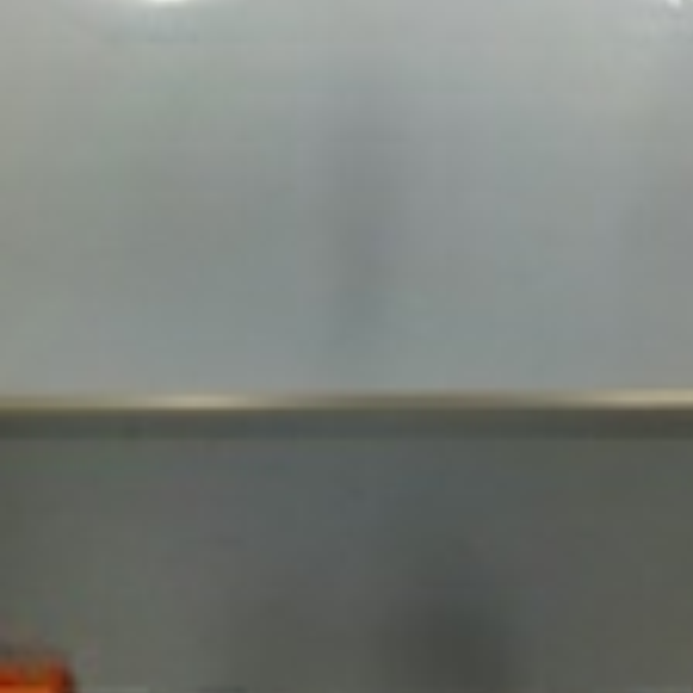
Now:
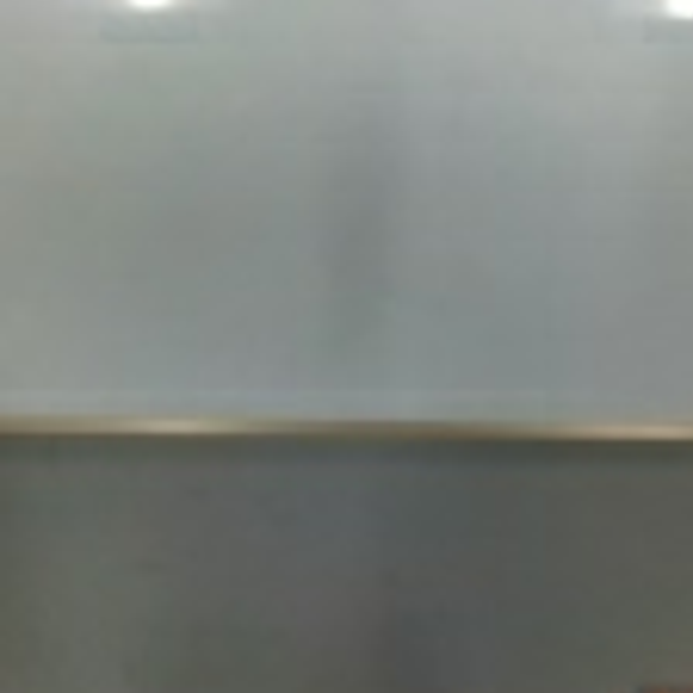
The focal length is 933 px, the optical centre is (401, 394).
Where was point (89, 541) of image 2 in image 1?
[168, 517]
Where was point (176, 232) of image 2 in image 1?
[258, 208]
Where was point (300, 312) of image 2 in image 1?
[379, 286]
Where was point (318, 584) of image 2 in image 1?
[391, 557]
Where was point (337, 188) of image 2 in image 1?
[417, 161]
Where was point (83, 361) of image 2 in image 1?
[166, 339]
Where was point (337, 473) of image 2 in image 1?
[410, 446]
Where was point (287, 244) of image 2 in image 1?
[367, 218]
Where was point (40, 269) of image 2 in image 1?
[125, 247]
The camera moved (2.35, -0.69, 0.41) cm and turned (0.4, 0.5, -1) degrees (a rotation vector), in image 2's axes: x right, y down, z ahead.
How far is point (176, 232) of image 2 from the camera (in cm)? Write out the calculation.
Same point in image 1: (258, 208)
Lens distortion: small
With the camera's turn undone = (258, 208) rotated by (-0.4, -0.5, 1) degrees = (253, 212)
Parallax in x = 253 − 176 = 77 px
Pixels from centre = 253 − 401 = -148 px
Depth = (focal length × move right − pixels from centre × move ahead) / parallax = (933 × 2.35 − (-148) × 0.41) / 77 = (2192.55 − (-60.68)) / 77 = 2253.23 / 77 = 29.3 cm
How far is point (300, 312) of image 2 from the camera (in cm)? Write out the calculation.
Same point in image 1: (379, 286)
Lens distortion: small
With the camera's turn undone = (379, 286) rotated by (-0.4, -0.5, 1) degrees = (373, 292)
Parallax in x = 373 − 300 = 73 px
Pixels from centre = 373 − 401 = -28 px
Depth = (focal length × move right − pixels from centre × move ahead) / parallax = (933 × 2.35 − (-28) × 0.41) / 73 = (2192.55 − (-11.48)) / 73 = 2204.03 / 73 = 30.2 cm
